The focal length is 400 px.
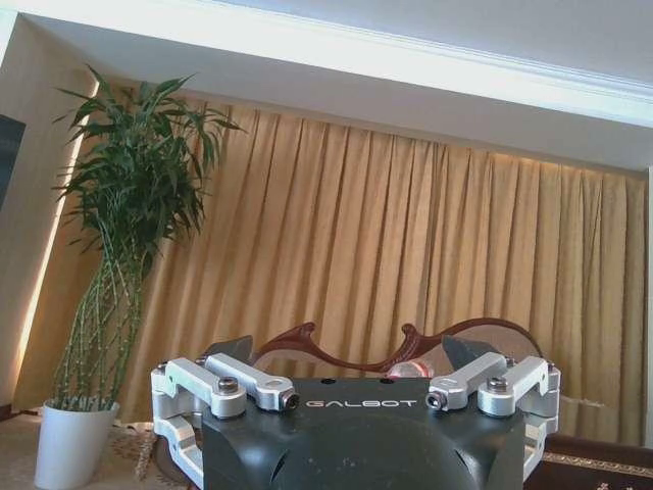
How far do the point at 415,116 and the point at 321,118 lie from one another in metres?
0.708

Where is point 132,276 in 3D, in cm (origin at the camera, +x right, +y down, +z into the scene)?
(-101.3, 13.3, 207.3)

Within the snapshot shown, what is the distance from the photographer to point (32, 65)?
2240mm

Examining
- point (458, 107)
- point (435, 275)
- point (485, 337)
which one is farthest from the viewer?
point (435, 275)

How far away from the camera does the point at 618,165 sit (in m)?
2.814

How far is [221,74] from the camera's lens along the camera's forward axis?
241.5cm

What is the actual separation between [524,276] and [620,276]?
2.401 ft

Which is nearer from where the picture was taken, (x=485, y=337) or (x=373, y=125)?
(x=485, y=337)

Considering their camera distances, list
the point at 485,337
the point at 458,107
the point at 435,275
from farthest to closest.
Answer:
1. the point at 435,275
2. the point at 458,107
3. the point at 485,337

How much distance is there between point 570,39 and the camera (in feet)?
6.636

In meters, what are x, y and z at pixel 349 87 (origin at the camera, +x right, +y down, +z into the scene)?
(0.127, -0.958, 2.353)

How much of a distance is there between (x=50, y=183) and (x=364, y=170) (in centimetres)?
208.8

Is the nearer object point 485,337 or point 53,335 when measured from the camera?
point 485,337

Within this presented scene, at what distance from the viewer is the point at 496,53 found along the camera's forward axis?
2.204m

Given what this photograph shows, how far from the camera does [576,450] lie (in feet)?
2.067

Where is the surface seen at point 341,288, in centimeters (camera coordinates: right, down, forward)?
(9.3, 26.2, 278.4)

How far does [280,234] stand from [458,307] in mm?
1373

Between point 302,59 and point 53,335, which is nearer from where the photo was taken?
point 302,59

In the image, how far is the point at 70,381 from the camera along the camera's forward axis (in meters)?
1.980

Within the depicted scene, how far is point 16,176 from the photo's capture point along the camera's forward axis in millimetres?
2266

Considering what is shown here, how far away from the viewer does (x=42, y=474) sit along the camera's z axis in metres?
1.799

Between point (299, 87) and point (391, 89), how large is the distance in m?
0.559

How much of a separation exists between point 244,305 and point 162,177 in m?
1.054
